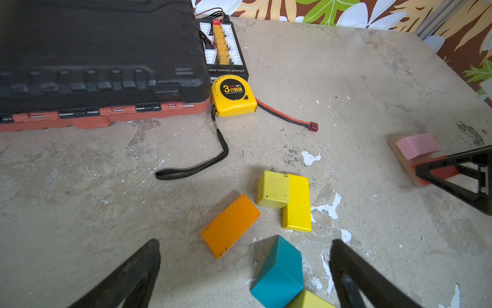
> Is the horizontal gap from the black case at (92, 53) to the right edge bigger than half the image width?
A: no B: yes
B
> Rotating the picture 90 degrees counterclockwise, which would sit farther left, the yellow brick at (297, 202) or the tape measure?
A: the yellow brick B: the tape measure
B
